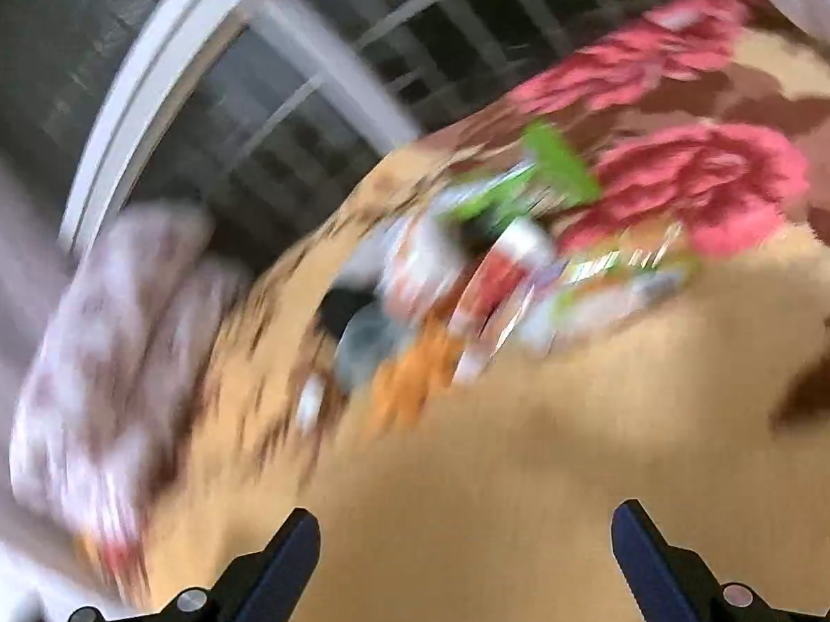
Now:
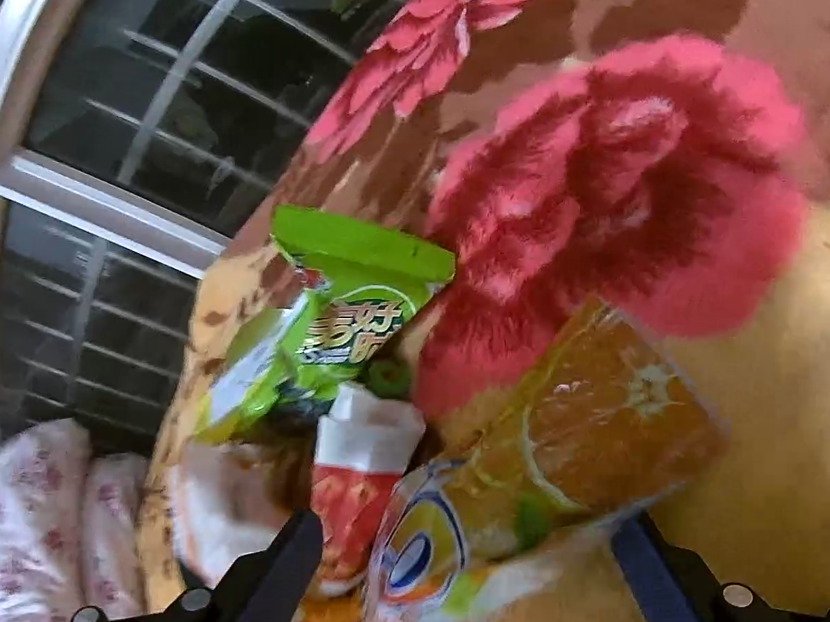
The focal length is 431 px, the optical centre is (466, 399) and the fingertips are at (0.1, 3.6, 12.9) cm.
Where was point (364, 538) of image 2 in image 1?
[497, 295]
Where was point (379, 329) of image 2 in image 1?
[552, 203]
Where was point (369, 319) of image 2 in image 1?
[550, 194]
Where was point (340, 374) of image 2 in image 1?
[522, 214]
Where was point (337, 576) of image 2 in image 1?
[469, 310]
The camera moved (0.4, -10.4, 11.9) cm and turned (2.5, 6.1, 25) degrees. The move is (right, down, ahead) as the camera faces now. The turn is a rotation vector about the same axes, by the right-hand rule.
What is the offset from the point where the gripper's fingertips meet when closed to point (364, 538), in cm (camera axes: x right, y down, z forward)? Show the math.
Same point in image 1: (497, 295)
Lens distortion: small
With the camera's turn undone = (497, 295) rotated by (-2.5, -6.1, -25) degrees = (410, 320)
Parallax in y = 320 - 538 = -218 px
Pixels from centre = 320 - 399 = -79 px
Depth = (focal length * move down - pixels from centre * move ahead) / parallax = (431 * (-10.4) - (-79) * 11.9) / (-218) = (-4482.4 - (-940.1)) / (-218) = -3542.3 / (-218) = 16.2 cm
Right of the camera ≈ -4.1 cm
Down from the camera ≈ 5.5 cm
Offset = (right, down, depth) - fingertips = (-4.1, 5.5, 16.2) - (0.1, 3.6, 12.9) = (-4.2, 1.9, 3.3) cm
Between the fingers? no
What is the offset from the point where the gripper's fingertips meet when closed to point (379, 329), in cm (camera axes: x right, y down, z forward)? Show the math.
Same point in image 1: (552, 203)
Lens distortion: too large to triangulate
Estimated depth ≈ 15.8 cm
Right of the camera = (x - centre x) * depth / focal length = (379 - 466) * 15.8 / 431 = -3.2 cm
Down from the camera = (y - centre y) * depth / focal length = (329 - 399) * 15.8 / 431 = -2.6 cm
Offset = (right, down, depth) - fingertips = (-3.2, -2.6, 15.8) - (0.1, 3.6, 12.9) = (-3.3, -6.2, 2.9) cm
Between the fingers? no
